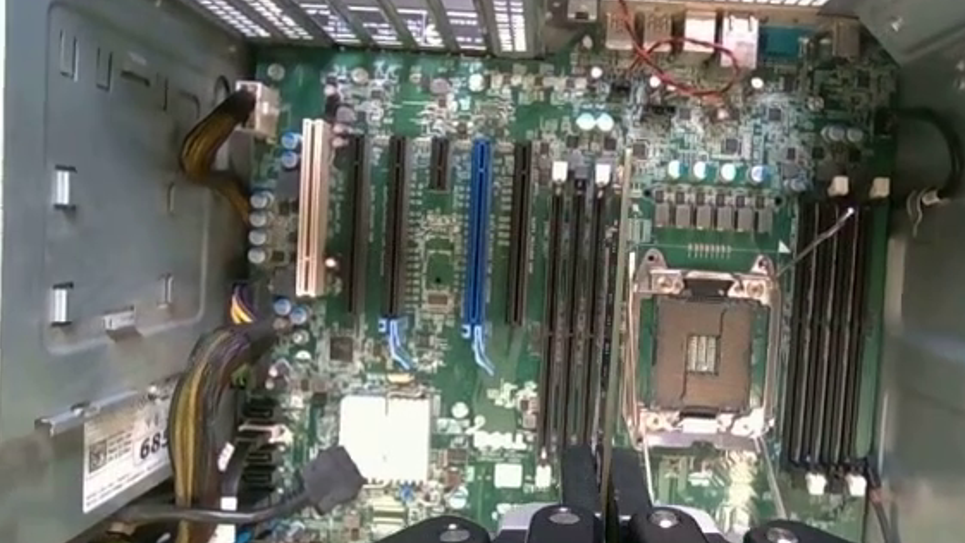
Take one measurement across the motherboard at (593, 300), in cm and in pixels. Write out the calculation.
True span ≈ 30.8 cm
Edge pixels: (269, 315), (881, 287)
Span in pixels = √((881 − 269)² + (315 − 287)²) = 613 px
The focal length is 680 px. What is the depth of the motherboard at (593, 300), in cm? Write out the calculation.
Distance = focal length × true span / span in pixels = 680 × 30.8 / 613 = 34.2 cm
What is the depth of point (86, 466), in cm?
23.7
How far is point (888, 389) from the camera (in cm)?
33.8
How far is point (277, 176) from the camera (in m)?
0.334
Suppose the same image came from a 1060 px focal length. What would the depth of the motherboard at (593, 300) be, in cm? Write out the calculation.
Distance = focal length × true span / span in pixels = 1060 × 30.8 / 613 = 53.3 cm
